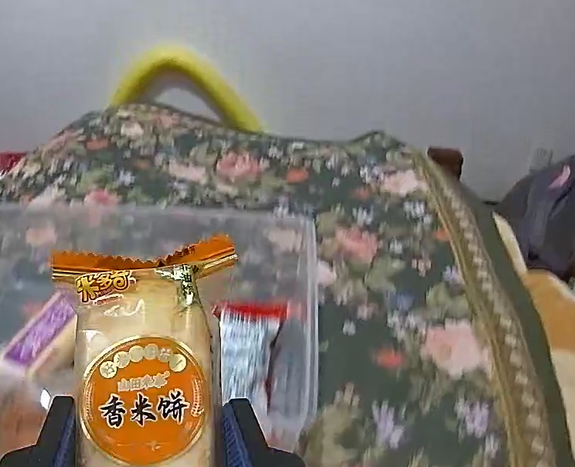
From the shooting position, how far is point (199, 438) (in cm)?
9.7

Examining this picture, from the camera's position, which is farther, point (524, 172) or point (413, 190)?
point (524, 172)

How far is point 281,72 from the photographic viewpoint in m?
1.40

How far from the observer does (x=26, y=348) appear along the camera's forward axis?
257 millimetres

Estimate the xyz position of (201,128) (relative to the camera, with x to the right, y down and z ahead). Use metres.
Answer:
(-0.119, -0.153, 0.678)

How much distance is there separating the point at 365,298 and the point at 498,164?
1389 millimetres

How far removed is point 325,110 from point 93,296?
142.5cm

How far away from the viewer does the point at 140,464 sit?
0.296 ft

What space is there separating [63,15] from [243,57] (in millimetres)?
572

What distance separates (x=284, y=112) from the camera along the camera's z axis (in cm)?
147.3

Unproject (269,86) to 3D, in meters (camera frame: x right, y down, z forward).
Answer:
(-0.037, -0.450, 1.427)

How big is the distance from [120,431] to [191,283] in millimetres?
42

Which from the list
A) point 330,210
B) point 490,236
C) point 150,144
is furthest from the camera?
point 150,144

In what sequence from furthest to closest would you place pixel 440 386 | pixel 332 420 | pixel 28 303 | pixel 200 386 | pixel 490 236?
pixel 490 236 > pixel 28 303 > pixel 440 386 > pixel 332 420 > pixel 200 386

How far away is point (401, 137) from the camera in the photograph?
4.951 ft

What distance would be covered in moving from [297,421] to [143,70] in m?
1.38

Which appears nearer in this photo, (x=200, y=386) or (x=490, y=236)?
(x=200, y=386)

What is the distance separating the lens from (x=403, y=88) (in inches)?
56.14

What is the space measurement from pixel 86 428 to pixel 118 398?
10 mm

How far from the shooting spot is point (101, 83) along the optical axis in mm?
1399

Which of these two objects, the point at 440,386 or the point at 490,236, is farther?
the point at 490,236

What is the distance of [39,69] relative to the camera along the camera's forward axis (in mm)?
1355

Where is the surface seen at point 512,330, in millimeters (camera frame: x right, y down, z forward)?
(180, 66, 340)
